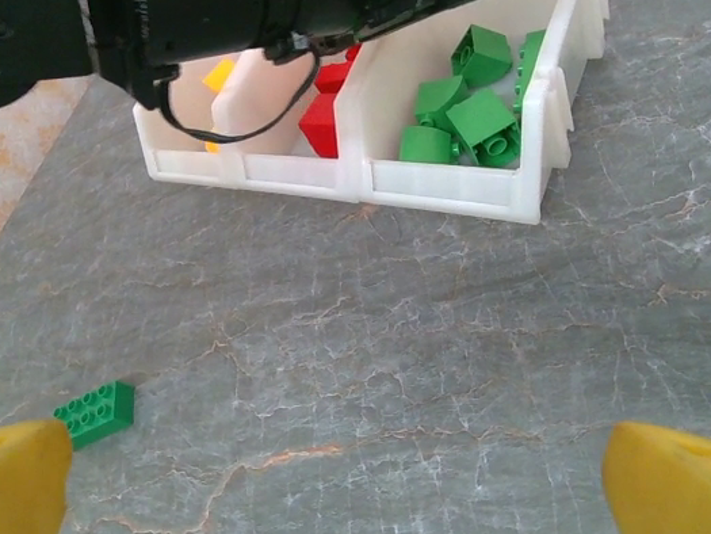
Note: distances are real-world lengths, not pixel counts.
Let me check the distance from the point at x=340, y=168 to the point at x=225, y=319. 147 mm
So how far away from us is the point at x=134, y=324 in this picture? 448 mm
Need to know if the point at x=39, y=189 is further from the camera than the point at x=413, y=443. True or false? true
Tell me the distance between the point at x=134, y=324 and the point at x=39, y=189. 343 mm
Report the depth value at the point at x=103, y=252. 522 mm
